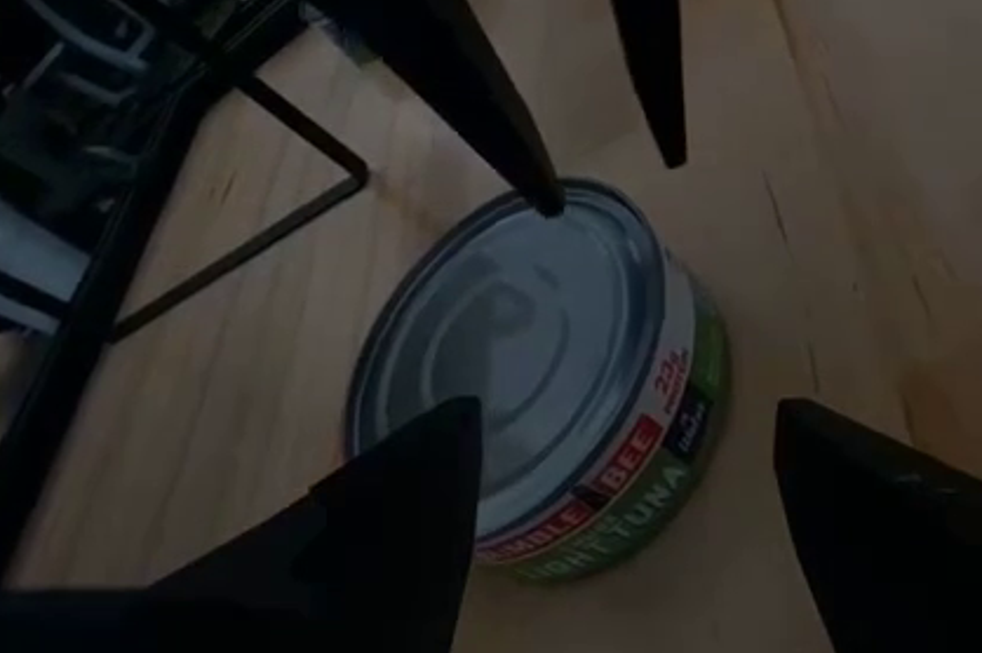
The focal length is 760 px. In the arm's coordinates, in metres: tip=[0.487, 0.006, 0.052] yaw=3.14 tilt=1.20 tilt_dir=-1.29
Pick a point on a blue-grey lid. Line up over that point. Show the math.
Blue-grey lid: at (527, 348)
Where the gripper would land: (783, 546)
Error right in the picture ~ -0.034 m
Error up in the picture ~ 0.039 m
Picture right, in the arm's axes = (cos(yaw), sin(yaw)) = (cos(3.14), sin(3.14)) = (-1.000, 0.002)
Picture up, in the arm's axes = (-sin(yaw), cos(yaw)) = (-0.002, -1.000)
Move = error right * picture right + error up * picture up = -0.034 * (-1.000, 0.002) + 0.039 * (-0.002, -1.000) = (0.034, -0.039) m
Target = tip + move = (0.487, 0.006) + (0.034, -0.039) = (0.521, -0.033) m
Length of the move = sqrt(0.034**2 + (-0.039)**2) = 0.052 m
Lined up before moving (within 0.02 m)? 0.052 >= 0.02, so no
